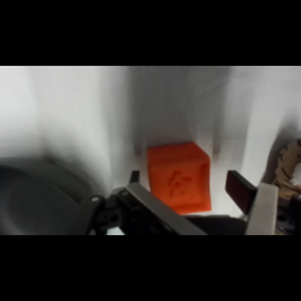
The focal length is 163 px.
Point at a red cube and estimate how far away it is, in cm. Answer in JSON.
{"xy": [180, 176], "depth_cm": 14.6}
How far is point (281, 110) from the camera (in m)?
0.180
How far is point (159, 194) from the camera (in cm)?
15.1
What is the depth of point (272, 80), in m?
0.170
